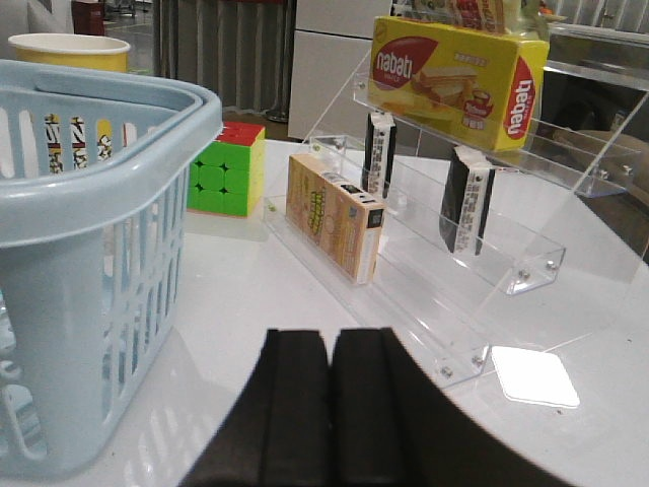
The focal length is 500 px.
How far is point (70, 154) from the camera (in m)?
0.374
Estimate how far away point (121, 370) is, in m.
0.301
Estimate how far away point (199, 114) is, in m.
0.293
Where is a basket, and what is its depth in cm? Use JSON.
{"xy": [91, 235], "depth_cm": 20.7}
